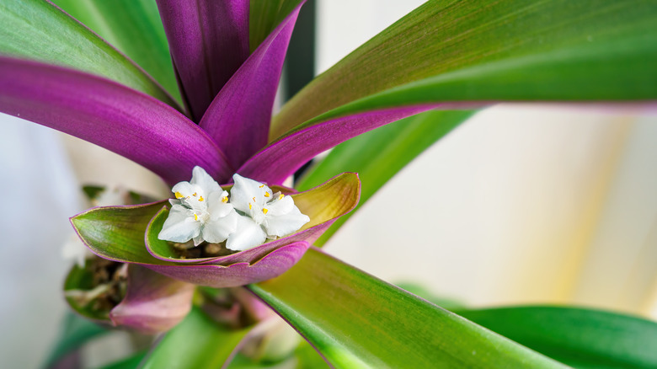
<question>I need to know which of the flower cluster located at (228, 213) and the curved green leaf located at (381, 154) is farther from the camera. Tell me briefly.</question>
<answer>The curved green leaf, by depth.</answer>
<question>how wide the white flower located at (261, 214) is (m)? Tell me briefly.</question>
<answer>Maybe 0.012 metres.</answer>
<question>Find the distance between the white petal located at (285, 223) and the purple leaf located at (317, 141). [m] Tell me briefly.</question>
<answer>Estimated: 0.014 metres.</answer>
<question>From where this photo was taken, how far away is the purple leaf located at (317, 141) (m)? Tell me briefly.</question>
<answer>0.094 metres or so.</answer>
